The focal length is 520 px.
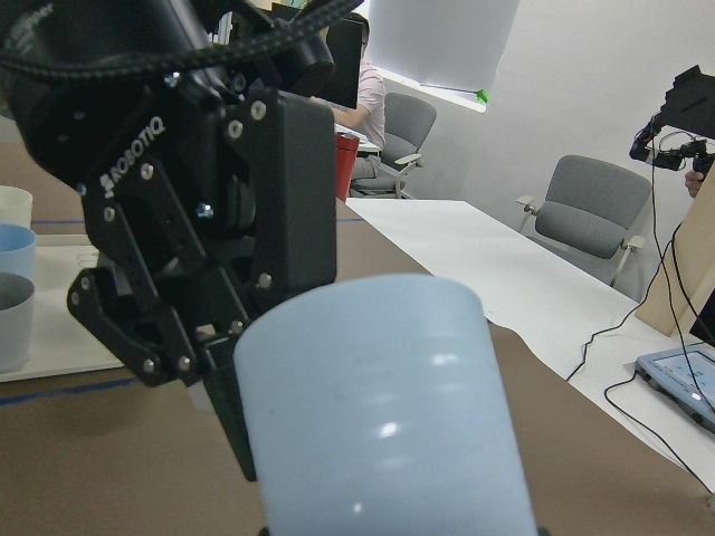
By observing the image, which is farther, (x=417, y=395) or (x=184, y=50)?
(x=184, y=50)

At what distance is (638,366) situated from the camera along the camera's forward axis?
39.28 inches

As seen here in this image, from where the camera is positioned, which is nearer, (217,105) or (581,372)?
(217,105)

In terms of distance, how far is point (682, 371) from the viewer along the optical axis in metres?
0.984

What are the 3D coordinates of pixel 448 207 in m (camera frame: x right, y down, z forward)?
(0.297, -0.196, 1.712)

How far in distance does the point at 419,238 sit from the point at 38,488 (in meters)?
1.095

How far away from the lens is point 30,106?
18.3cm

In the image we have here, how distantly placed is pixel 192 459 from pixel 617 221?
2.476 metres

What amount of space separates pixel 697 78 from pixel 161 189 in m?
1.286

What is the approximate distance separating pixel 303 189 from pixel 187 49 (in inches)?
2.83

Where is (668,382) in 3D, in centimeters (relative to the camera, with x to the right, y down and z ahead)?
(56.7, 21.3, 94.3)

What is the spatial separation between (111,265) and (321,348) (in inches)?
5.12

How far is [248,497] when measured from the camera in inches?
17.59

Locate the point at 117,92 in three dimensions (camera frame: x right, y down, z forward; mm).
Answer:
(-87, -63, 186)

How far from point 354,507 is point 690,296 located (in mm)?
1266

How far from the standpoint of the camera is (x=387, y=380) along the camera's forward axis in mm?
127

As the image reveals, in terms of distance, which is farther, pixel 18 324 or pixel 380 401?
pixel 18 324

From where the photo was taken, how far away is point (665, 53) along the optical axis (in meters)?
2.373

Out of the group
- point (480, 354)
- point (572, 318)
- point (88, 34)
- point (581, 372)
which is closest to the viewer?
point (480, 354)

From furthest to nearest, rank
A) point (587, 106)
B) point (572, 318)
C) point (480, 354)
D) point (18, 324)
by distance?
point (587, 106), point (572, 318), point (18, 324), point (480, 354)

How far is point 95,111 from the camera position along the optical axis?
18.7cm

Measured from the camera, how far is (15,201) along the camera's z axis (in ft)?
2.277

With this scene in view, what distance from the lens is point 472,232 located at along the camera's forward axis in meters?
1.535
